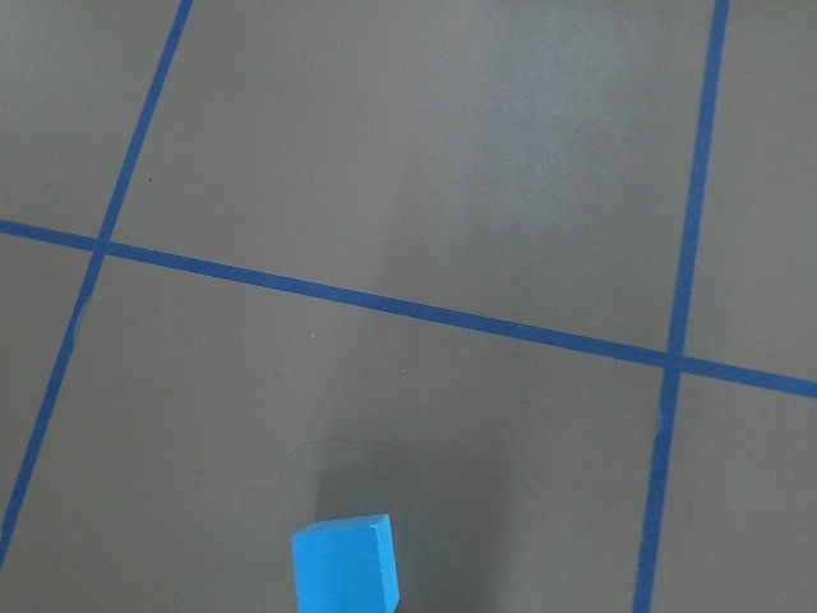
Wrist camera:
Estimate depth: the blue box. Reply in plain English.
Measured from the camera, the blue box is 31.0 centimeters away.
